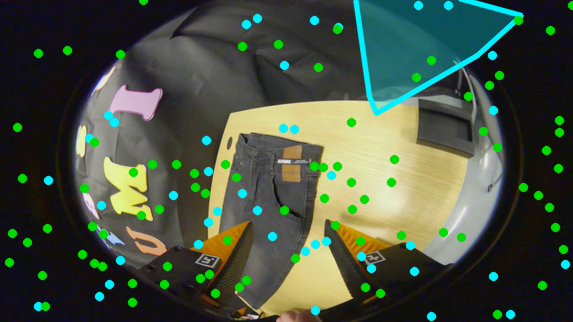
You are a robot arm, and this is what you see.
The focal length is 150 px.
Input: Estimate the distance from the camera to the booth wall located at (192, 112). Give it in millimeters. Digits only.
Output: 503
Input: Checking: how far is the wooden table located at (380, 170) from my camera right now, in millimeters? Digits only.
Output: 145
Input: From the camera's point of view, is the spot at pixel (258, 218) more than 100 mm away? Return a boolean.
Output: True
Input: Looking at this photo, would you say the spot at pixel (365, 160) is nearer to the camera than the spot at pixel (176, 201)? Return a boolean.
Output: True
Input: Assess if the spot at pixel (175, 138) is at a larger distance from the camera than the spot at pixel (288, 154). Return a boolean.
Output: True
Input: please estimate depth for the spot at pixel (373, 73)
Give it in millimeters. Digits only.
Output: 511
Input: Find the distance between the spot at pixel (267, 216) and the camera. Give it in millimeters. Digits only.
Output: 274
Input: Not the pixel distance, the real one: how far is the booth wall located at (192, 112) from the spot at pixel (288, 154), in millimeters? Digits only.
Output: 558
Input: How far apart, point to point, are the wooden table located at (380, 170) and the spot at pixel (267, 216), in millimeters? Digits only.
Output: 228
